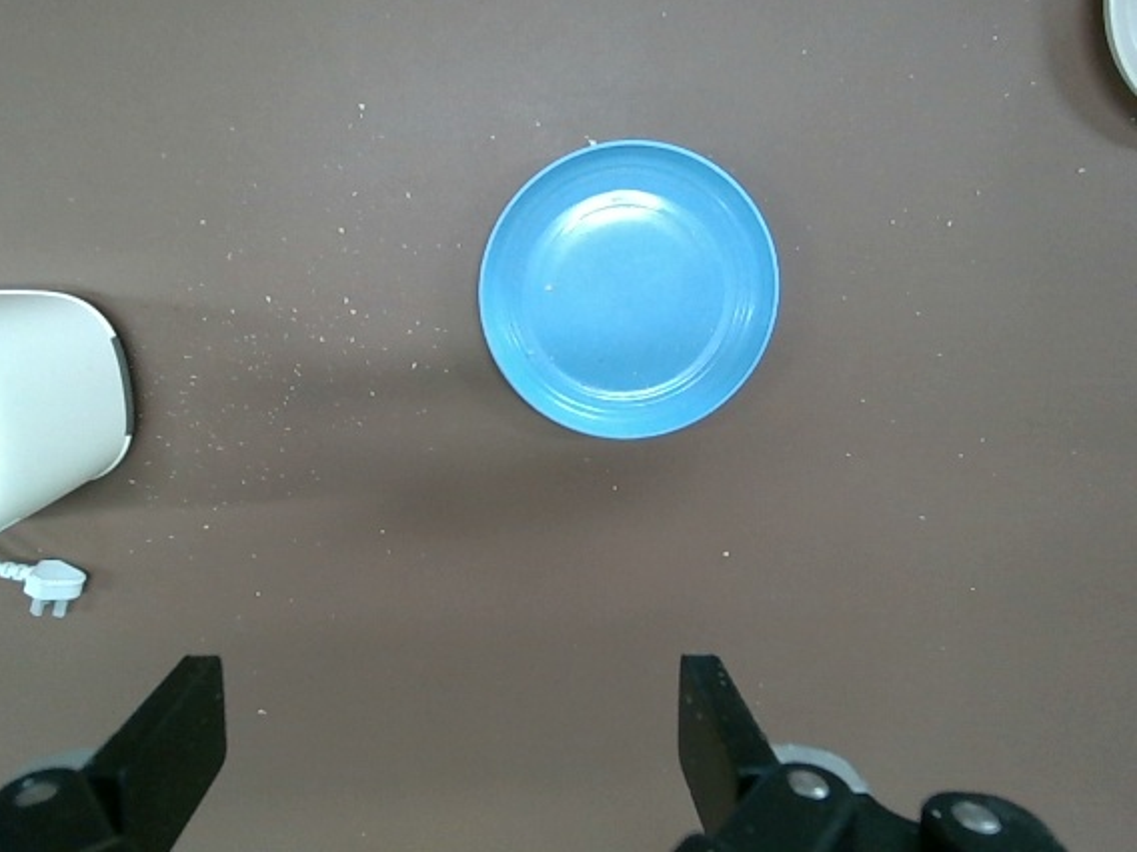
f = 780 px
Please tell me the depth of the blue plate seen at (627, 281) as seen from the camera. Report lengths in meters. 0.530 meters
Find the true width of the blue plate seen at (627, 281). Report lengths in meters. 0.196 meters
